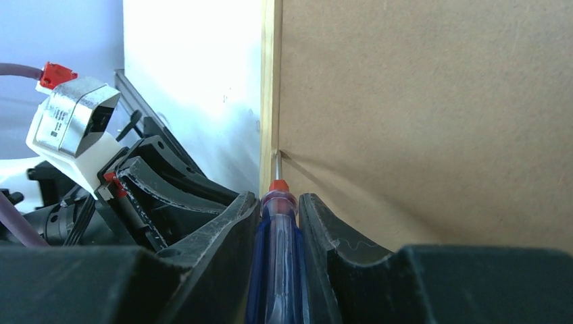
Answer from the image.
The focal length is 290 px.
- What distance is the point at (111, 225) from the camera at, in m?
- Close to 0.206 m.
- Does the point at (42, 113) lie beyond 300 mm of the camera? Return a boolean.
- False
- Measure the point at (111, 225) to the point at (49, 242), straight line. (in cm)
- Close to 5.7 cm.
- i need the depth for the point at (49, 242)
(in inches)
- I'd say 8.6 in.
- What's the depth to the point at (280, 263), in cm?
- Maybe 11.0 cm.
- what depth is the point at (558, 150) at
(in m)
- Looks like 0.111 m.
